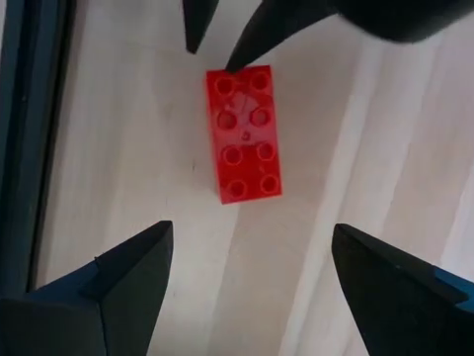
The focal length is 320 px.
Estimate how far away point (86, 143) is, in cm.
15.8
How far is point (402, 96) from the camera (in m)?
0.18
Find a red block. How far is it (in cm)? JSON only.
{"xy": [243, 125], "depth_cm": 15.2}
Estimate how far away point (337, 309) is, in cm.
19.9
